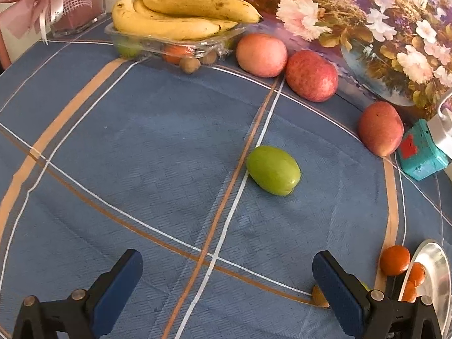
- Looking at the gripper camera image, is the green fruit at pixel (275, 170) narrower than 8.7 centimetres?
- Yes.
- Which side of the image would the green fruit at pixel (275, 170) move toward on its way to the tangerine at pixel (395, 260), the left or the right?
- Right.
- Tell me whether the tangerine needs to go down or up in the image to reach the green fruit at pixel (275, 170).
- Up.
